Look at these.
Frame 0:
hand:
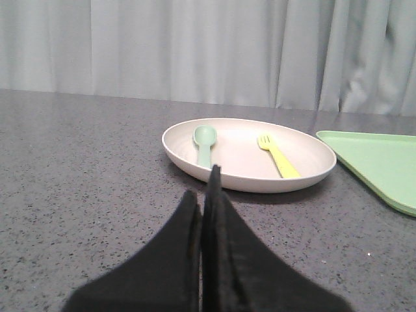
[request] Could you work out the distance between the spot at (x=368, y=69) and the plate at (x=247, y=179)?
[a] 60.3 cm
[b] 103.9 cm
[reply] [a] 60.3 cm
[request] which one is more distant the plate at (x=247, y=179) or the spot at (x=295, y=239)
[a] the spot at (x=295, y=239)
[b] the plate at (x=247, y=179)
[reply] [b] the plate at (x=247, y=179)
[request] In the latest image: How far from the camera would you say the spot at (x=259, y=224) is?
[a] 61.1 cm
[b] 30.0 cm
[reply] [b] 30.0 cm
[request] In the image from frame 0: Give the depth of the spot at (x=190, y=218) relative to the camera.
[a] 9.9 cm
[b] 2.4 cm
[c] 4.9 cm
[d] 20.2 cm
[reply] [a] 9.9 cm
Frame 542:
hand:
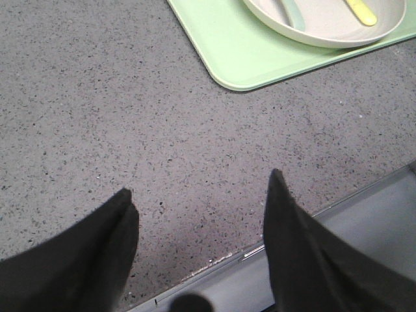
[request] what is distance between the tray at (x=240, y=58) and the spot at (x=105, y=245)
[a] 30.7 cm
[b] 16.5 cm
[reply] [a] 30.7 cm
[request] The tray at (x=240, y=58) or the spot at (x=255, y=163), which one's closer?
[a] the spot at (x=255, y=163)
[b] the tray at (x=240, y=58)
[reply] [a] the spot at (x=255, y=163)
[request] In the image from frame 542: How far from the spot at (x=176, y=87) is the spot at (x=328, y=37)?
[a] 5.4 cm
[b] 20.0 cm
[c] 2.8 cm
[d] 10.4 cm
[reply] [b] 20.0 cm
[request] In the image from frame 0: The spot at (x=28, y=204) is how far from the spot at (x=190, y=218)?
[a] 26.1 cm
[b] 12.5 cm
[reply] [a] 26.1 cm
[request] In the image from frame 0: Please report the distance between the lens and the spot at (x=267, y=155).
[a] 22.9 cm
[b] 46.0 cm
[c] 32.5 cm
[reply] [b] 46.0 cm
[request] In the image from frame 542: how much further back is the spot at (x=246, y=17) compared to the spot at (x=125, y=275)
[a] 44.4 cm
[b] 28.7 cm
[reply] [b] 28.7 cm
